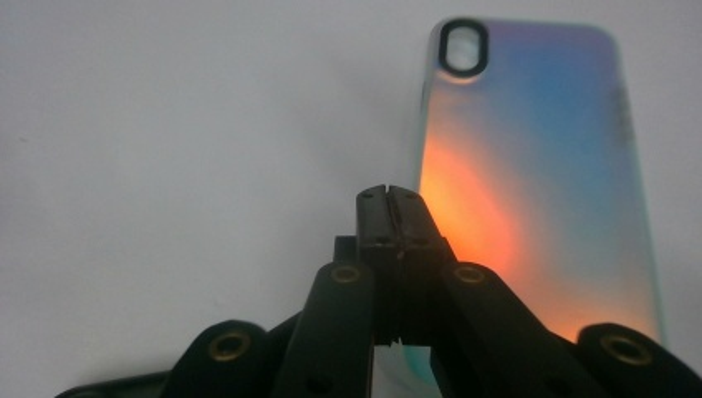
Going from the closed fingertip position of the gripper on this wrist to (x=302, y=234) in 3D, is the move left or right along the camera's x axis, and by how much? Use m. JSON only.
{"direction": "left", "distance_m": 0.026}

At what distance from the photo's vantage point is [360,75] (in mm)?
156

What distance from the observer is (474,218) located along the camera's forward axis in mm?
127

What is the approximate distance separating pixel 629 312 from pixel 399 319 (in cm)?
8.4

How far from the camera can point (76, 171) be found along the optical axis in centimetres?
14.3

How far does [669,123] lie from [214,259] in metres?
0.178

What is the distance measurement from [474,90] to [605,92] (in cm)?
5.2

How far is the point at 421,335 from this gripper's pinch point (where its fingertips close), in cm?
4.3

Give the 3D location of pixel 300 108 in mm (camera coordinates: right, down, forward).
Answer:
(-21, -37, 150)

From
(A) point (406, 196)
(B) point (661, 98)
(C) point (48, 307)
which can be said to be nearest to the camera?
(A) point (406, 196)

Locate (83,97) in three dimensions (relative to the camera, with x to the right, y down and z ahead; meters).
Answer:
(-0.119, -0.045, 0.159)

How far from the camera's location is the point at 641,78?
0.147m

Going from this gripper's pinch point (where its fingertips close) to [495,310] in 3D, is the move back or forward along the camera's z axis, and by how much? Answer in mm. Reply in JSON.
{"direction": "back", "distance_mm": 50}

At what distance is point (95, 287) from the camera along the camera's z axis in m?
0.124

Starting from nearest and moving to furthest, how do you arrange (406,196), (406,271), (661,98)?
(406,271)
(406,196)
(661,98)

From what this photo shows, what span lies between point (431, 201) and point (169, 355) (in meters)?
0.101

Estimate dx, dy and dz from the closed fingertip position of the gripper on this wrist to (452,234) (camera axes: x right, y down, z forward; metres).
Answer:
(0.026, 0.006, 0.009)

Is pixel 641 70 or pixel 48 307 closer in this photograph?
pixel 48 307

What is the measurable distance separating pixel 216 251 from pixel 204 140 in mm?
48

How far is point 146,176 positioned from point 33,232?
44 mm

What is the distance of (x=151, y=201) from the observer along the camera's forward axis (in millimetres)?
136

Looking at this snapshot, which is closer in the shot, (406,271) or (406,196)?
(406,271)

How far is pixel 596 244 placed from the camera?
120mm

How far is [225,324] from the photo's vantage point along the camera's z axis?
0.202 ft

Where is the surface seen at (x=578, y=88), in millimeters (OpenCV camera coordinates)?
(93, -44, 145)

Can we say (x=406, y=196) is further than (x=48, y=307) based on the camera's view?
No

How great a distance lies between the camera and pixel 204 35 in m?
0.171
